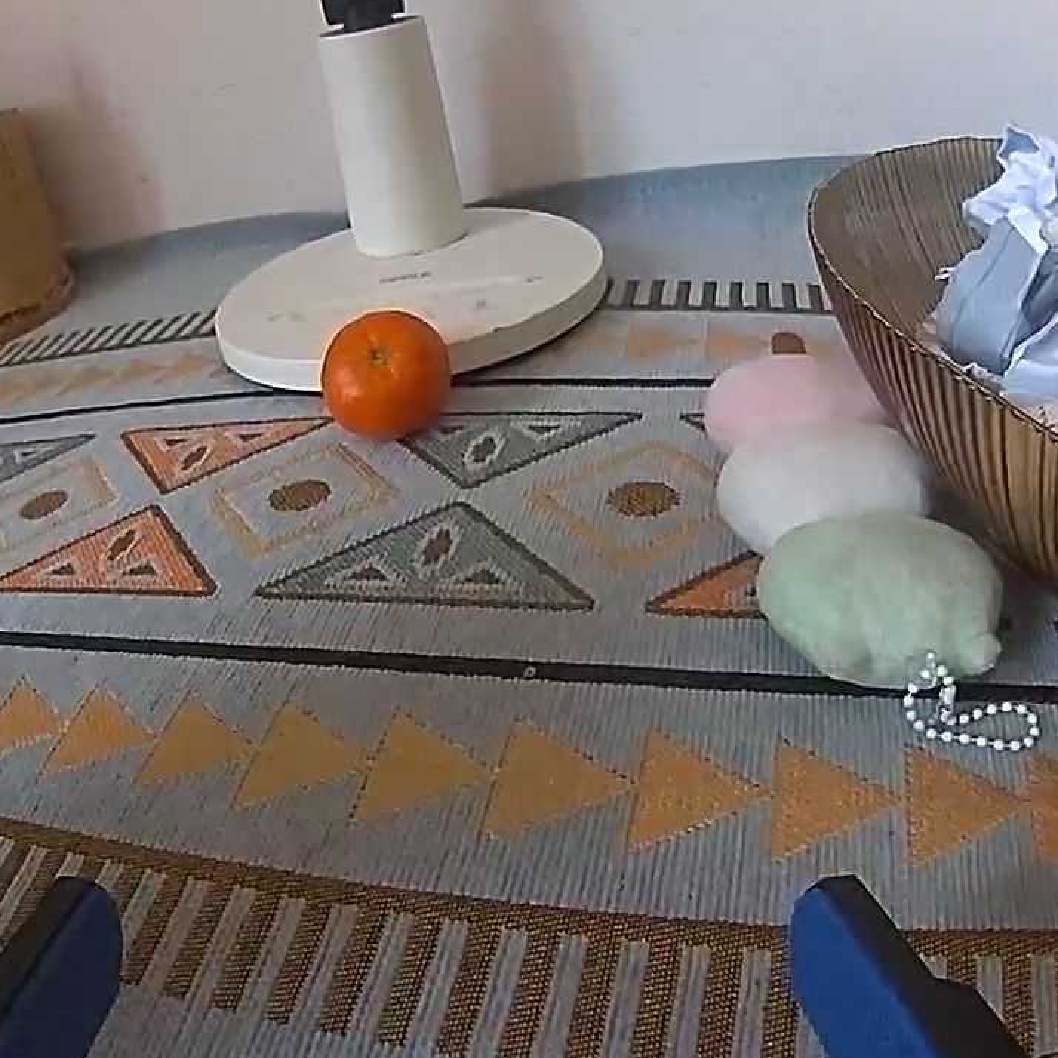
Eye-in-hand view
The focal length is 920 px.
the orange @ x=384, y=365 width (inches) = 1.5
